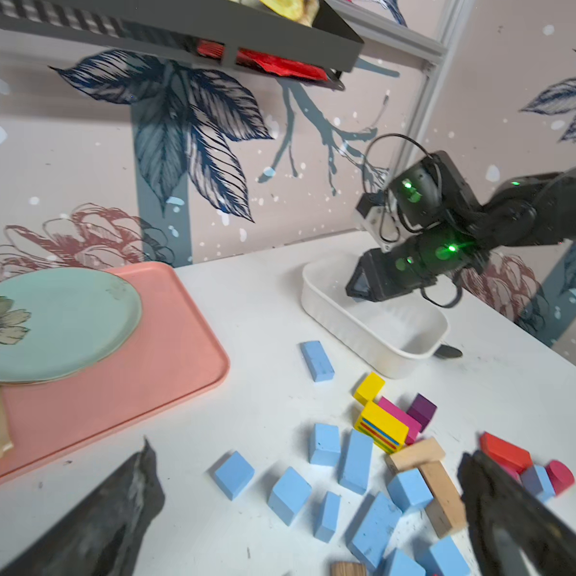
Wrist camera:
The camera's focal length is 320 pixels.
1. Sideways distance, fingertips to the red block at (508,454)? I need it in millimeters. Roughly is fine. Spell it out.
Two hundred sixty-three millimetres right.
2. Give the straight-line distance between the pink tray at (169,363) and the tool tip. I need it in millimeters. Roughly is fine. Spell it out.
Three hundred seventy-eight millimetres.
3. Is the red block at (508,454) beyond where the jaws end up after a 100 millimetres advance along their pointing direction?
Yes.
